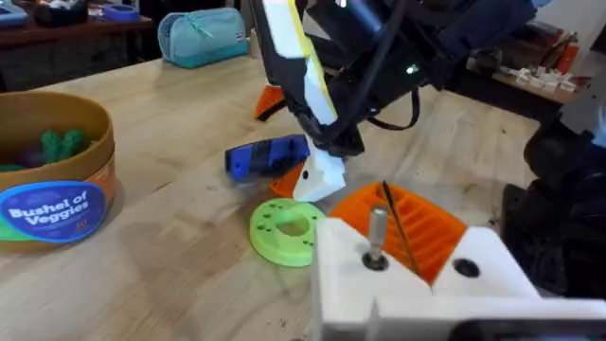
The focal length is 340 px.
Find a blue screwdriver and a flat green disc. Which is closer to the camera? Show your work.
Blue screwdriver: at (268, 155), depth ≈ 44.5 cm
Flat green disc: at (287, 230), depth ≈ 38.3 cm
Comparison: 38.3 < 44.5
Closer to the camera: flat green disc
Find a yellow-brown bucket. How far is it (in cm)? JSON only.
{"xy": [57, 175], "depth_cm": 27.8}
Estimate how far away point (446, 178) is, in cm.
54.7
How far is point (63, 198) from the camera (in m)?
0.29
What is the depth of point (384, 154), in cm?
57.3
